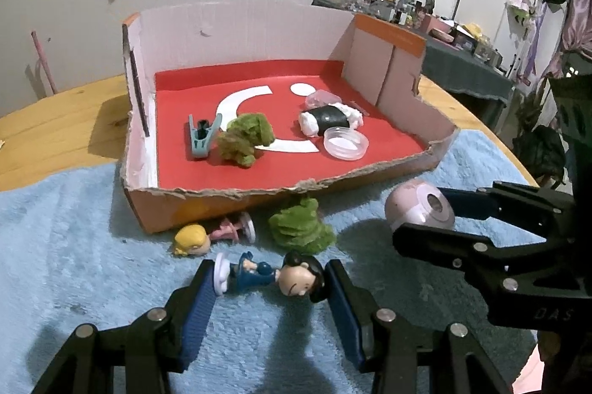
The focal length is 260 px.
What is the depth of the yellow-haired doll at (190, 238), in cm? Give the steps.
Real span ≈ 1.8 cm
Edges: (190, 224), (192, 255)
Apparent span = √((192 − 190)² + (255 − 224)²) = 31 px
Depth = focal length × real span / apparent span = 260 × 1.8 / 31 = 15.1 cm
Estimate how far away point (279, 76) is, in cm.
31.9
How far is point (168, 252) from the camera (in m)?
0.15
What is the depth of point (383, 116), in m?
0.28
